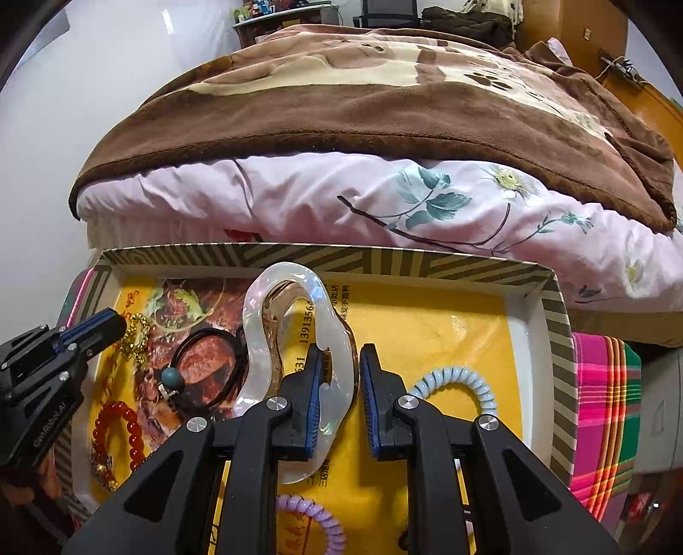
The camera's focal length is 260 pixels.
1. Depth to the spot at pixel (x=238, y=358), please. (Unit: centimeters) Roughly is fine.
approximately 13 centimeters
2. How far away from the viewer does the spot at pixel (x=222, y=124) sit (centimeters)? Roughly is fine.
approximately 36 centimeters
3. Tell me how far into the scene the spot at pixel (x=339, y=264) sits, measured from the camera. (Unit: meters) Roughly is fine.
approximately 0.14 meters
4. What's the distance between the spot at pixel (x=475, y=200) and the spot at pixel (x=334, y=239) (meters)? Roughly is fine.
approximately 0.16 meters
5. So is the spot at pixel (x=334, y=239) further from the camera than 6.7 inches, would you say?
yes
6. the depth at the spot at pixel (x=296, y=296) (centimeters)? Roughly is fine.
approximately 13 centimeters
